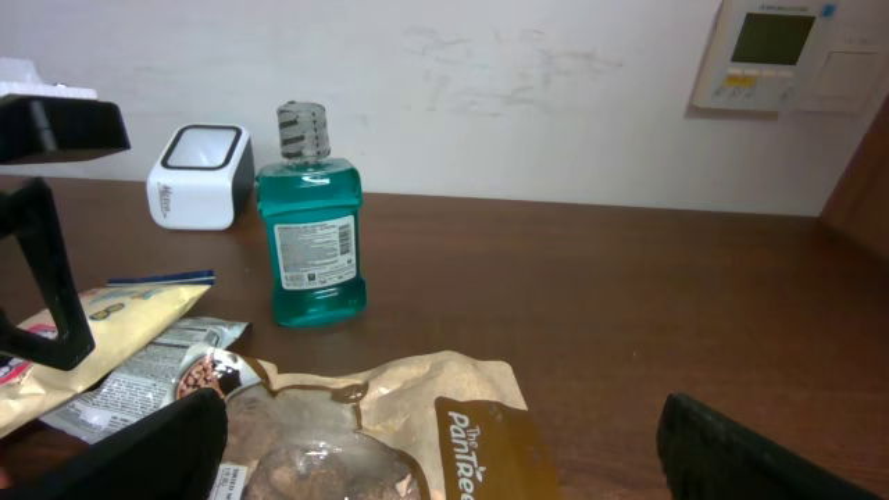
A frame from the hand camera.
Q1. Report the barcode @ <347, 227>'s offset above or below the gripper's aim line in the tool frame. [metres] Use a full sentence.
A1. For the arm to point straight at the barcode @ <347, 227>, its up/down shift in gripper coordinates is 0.057 m down.

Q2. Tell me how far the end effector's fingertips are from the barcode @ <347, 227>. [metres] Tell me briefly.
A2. Straight-line range from the fingertips to the barcode @ <347, 227>: 0.265 m.

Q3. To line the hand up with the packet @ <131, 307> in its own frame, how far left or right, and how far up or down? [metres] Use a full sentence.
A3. The alignment correction needed for the packet @ <131, 307> in gripper coordinates is 0.205 m left and 0.087 m down.

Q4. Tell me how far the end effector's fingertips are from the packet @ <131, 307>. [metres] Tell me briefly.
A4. Straight-line range from the fingertips to the packet @ <131, 307>: 0.285 m.

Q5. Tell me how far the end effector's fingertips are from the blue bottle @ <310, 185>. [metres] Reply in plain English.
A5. Straight-line range from the fingertips to the blue bottle @ <310, 185>: 0.252 m.

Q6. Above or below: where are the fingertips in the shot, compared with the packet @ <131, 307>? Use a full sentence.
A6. In the shot, the fingertips are below the packet @ <131, 307>.

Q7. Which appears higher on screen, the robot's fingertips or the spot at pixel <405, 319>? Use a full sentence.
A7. The spot at pixel <405, 319> is higher in the image.

